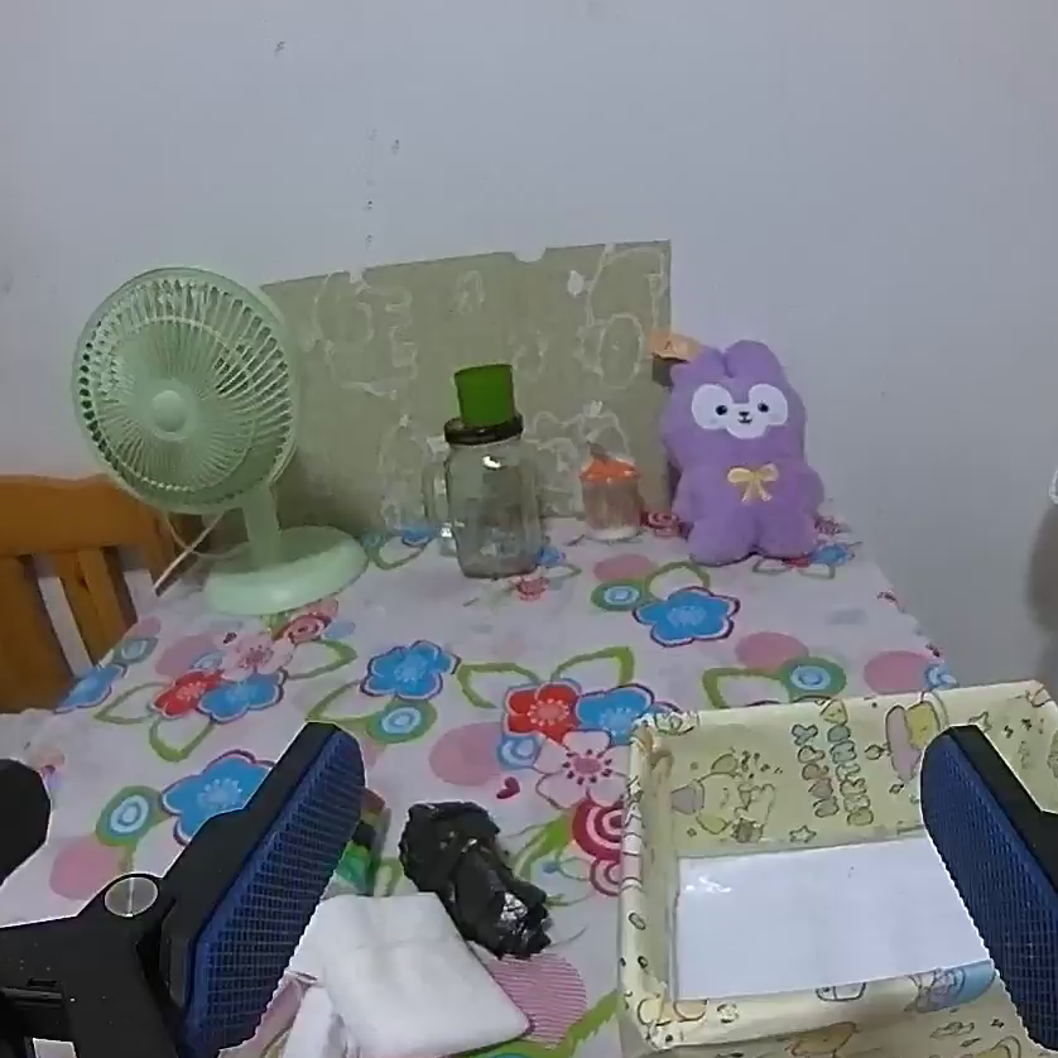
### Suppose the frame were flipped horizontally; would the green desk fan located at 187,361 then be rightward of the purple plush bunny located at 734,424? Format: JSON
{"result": "yes"}

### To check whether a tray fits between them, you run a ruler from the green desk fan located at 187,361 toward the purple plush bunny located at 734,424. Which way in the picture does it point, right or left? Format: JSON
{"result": "right"}

